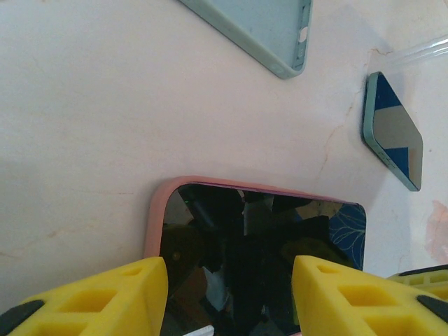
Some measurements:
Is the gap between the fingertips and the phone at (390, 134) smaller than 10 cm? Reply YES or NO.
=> NO
